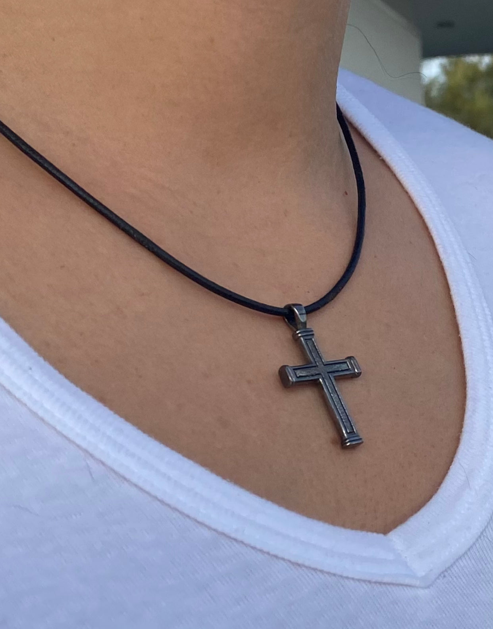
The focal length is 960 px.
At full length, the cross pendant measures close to 4.1 cm.
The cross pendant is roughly 1.9 cm across.
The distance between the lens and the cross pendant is 25.1 cm.
